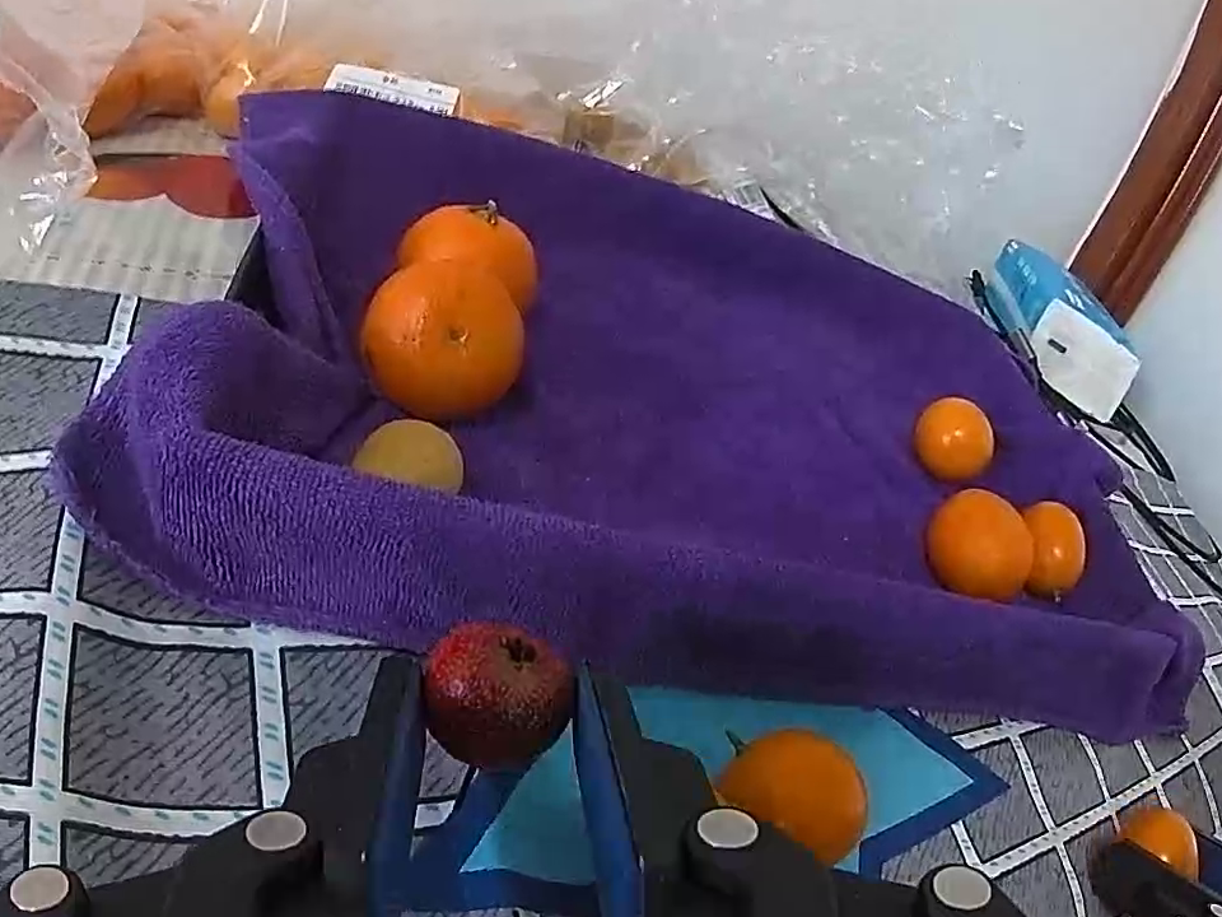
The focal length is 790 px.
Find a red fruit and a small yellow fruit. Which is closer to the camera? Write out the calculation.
Red fruit: at (498, 687), depth ≈ 11.1 cm
Small yellow fruit: at (406, 451), depth ≈ 16.4 cm
Depths: 11.1 < 16.4
Closer: red fruit
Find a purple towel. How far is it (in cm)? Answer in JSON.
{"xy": [696, 497], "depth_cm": 21.4}
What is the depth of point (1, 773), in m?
0.107
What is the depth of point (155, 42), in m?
0.286
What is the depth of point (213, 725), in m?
0.133
